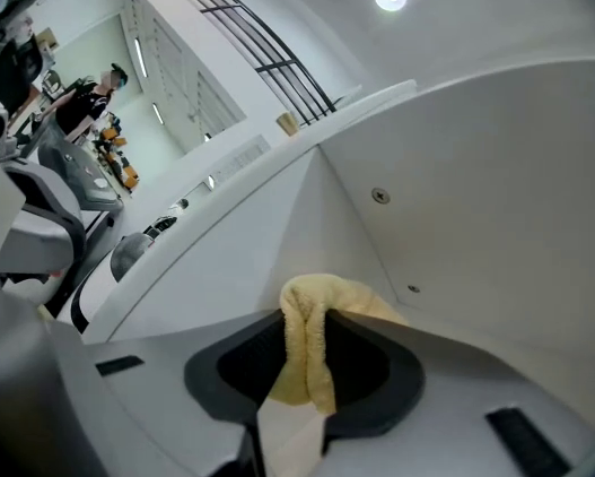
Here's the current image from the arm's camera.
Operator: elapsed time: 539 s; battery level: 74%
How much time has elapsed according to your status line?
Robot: 539 s
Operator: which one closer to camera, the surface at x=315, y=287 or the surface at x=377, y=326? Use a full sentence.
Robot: Out of the surface at x=315, y=287 and the surface at x=377, y=326, closest to the camera is the surface at x=377, y=326.
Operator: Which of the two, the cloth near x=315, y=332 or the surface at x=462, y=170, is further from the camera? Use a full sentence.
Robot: Between the cloth near x=315, y=332 and the surface at x=462, y=170, the object deeper in the scene is the cloth near x=315, y=332.
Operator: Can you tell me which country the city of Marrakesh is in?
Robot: Morocco
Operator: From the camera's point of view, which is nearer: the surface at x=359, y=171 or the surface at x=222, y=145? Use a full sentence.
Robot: Comparing the surface at x=359, y=171 with the surface at x=222, y=145, the nearer to the camera is the surface at x=359, y=171.
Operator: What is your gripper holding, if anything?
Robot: A yellow cloth
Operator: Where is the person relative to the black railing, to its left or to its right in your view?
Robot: To its left
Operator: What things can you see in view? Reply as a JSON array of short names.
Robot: ["yellow cloth", "gripper", "white panels", "screws", "person", "black railing", "ceiling lights", "office chair"]
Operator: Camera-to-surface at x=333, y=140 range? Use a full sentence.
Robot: Judging by eye, the surface at x=333, y=140 is 111 mm from the camera.
